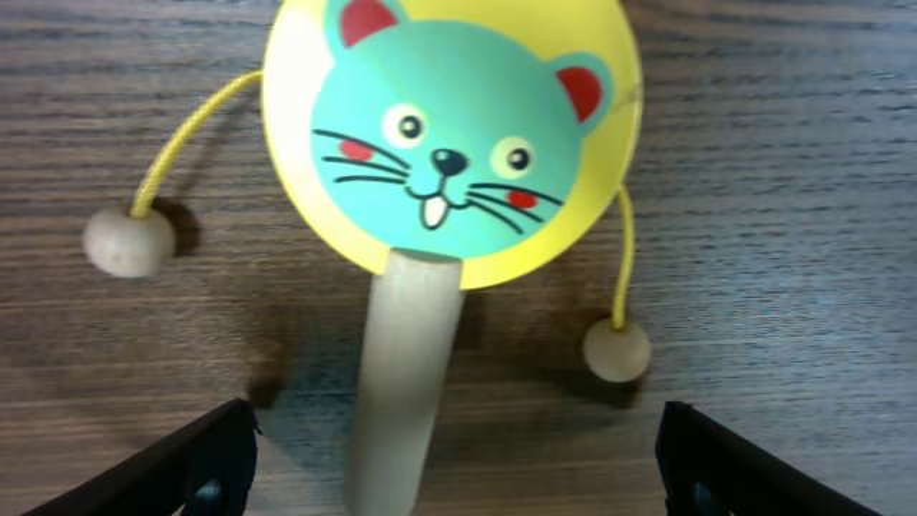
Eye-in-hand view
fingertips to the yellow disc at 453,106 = 0.063 metres
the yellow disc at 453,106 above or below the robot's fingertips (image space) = above
